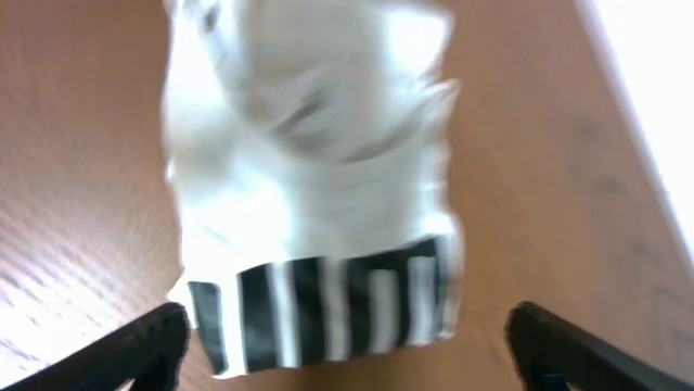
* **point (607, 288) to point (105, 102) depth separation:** 24.6 cm
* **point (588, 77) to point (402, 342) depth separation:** 14.8 cm
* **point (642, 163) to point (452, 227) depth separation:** 14.2 cm
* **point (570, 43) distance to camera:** 35.5 cm
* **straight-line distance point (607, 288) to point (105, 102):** 52.8 cm
